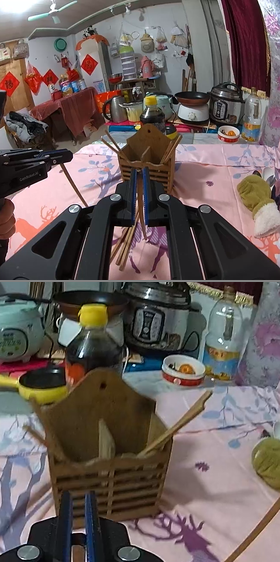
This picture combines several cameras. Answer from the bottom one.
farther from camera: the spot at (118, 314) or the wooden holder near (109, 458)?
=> The spot at (118, 314)
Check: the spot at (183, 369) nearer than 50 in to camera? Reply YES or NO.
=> YES
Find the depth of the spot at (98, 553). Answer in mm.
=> About 78 mm
